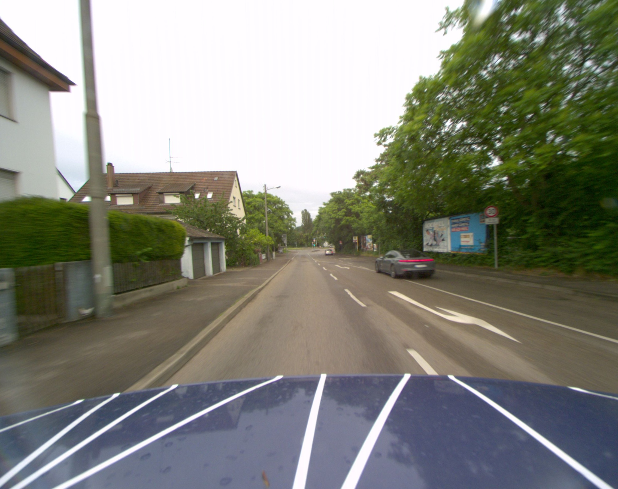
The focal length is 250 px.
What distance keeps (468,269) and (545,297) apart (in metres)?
6.18

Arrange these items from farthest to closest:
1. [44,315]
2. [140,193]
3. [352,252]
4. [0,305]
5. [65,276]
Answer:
[352,252]
[140,193]
[65,276]
[44,315]
[0,305]

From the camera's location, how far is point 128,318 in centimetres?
612

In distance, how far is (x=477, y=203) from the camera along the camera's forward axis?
1312 cm

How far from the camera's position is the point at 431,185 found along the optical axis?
45.9ft

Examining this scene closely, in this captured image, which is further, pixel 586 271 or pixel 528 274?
pixel 528 274

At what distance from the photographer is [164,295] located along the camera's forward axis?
28.2ft

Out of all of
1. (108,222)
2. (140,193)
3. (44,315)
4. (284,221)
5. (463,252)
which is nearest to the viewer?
(44,315)

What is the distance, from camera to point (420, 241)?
71.7 ft

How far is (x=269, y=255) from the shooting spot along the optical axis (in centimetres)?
3266

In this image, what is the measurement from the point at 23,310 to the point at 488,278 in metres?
14.3

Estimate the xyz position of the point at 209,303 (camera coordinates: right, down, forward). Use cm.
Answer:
(-285, 173, 737)

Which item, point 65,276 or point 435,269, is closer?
point 65,276

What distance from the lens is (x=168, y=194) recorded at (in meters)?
29.5

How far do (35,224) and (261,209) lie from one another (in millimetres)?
47038

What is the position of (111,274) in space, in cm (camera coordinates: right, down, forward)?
(-488, 76, 651)

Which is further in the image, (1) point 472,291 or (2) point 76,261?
(1) point 472,291

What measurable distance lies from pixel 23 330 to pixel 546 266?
49.2ft

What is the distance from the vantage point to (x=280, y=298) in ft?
28.2

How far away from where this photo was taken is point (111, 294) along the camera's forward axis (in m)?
6.28

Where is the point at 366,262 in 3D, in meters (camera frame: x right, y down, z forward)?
(6.19, 1.91, 25.91)

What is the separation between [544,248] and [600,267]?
2.17m

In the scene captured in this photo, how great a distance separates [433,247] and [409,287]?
35.4ft
